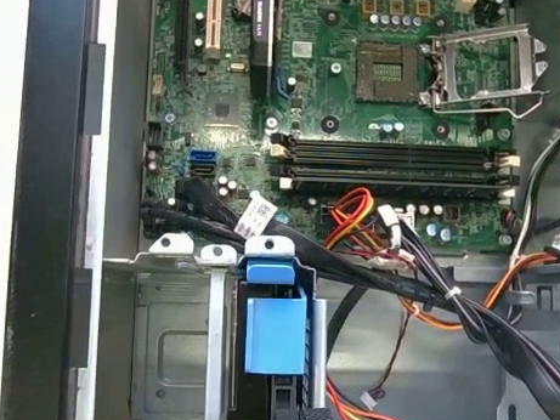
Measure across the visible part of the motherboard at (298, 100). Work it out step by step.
Physical size ≈ 22.3 cm
Edge pixels: (148, 100), (490, 100)
Size in pixels = 490 - 148 = 342 px
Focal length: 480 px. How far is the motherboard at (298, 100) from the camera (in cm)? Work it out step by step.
Depth = focal length · physical size / size in pixels = 480 · 22.3 / 342 = 31.3 cm
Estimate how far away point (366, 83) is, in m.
0.322
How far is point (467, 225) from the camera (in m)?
0.318
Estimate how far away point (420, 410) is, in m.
0.324
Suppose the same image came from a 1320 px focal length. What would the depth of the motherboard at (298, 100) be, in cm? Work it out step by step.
Depth = focal length · physical size / size in pixels = 1320 · 22.3 / 342 = 86.1 cm
